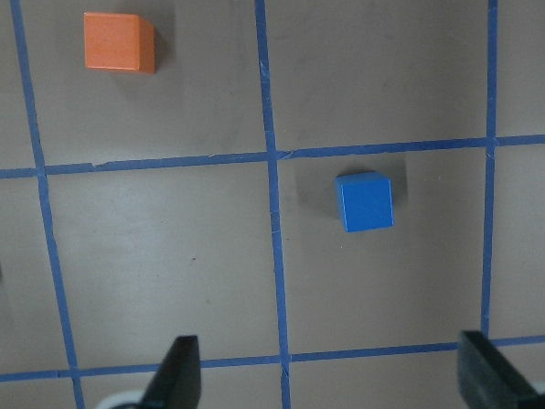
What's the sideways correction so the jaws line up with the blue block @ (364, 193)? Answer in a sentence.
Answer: For the fingers to line up with the blue block @ (364, 193), the hand should shift 55 millimeters to the right.
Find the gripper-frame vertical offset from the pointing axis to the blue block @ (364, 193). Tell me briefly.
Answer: Go 26 millimeters up.
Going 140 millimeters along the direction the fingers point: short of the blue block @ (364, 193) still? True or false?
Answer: True.
